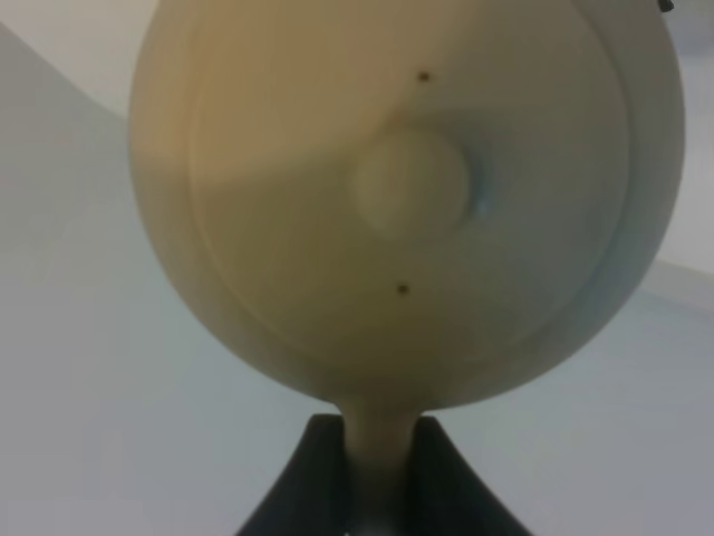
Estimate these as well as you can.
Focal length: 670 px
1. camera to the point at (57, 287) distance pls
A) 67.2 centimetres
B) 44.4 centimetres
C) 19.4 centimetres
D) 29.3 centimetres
B
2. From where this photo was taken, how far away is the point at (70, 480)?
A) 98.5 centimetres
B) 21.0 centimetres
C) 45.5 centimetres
C
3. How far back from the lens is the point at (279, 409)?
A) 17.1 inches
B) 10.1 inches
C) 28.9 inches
A
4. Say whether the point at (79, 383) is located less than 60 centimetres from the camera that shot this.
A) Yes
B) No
A
